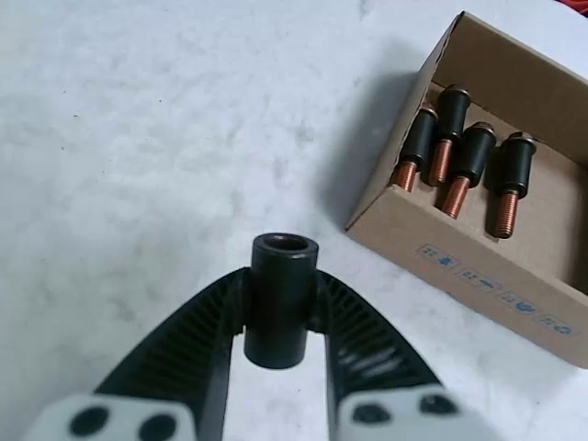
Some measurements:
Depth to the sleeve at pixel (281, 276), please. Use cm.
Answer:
Maybe 11.9 cm.
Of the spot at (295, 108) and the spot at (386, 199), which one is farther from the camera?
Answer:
It would be the spot at (295, 108).
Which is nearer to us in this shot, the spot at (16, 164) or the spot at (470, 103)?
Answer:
the spot at (16, 164)
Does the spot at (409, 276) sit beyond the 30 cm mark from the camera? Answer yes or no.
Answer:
no
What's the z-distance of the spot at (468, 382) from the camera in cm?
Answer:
Its depth is about 20.3 cm.
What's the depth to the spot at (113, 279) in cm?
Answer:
Its depth is about 19.5 cm.
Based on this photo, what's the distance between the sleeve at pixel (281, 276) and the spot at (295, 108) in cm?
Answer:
About 16.3 cm, straight-line.
